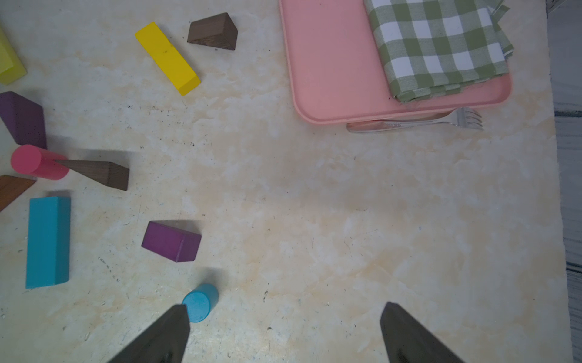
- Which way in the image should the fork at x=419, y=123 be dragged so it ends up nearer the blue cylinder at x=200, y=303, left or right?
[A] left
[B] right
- A
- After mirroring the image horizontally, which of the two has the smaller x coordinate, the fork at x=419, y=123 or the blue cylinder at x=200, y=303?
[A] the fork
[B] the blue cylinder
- A
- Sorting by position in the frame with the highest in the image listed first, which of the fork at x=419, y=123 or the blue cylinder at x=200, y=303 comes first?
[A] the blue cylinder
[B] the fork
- B
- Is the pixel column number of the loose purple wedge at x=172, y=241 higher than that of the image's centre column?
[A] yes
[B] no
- B
